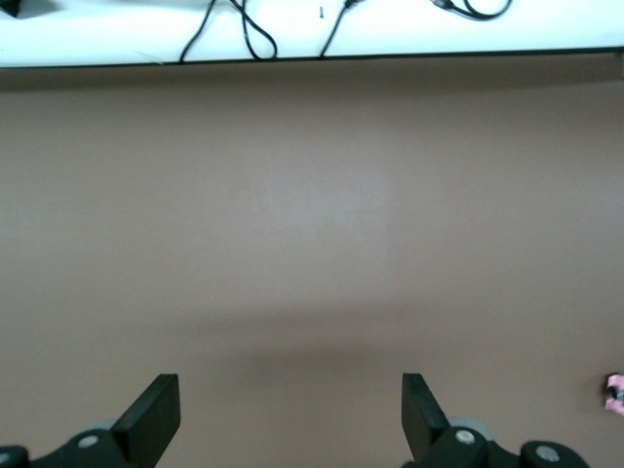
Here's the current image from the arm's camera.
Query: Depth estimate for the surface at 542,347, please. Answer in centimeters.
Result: 57.5 cm
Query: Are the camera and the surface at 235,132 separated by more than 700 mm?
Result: no
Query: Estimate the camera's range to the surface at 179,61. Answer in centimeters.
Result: 57.6 cm
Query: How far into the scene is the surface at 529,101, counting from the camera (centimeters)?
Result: 58.7 cm
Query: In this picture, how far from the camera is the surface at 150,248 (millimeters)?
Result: 575 mm
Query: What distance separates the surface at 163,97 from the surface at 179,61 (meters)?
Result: 0.059 m
